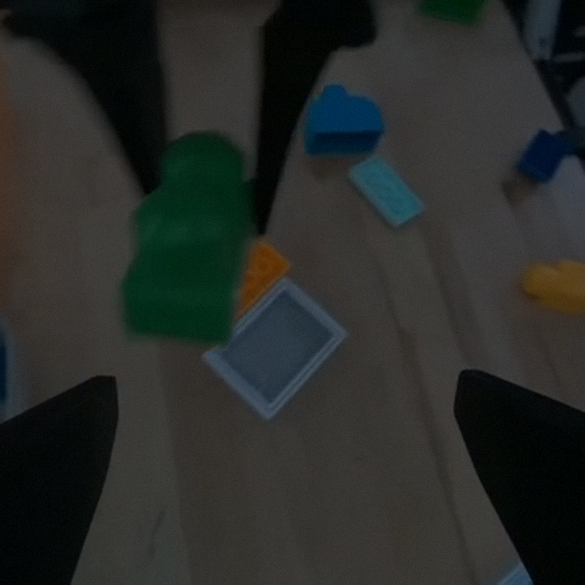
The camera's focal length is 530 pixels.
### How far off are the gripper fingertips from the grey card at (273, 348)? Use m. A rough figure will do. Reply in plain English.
0.28 m, roughly.

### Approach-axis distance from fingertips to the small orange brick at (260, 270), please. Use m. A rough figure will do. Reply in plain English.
About 0.29 m, forward only.

